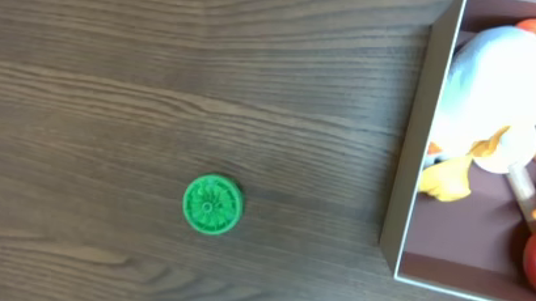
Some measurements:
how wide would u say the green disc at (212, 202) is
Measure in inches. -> Probably around 2 in.
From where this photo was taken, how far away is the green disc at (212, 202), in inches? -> Estimated at 14 in.
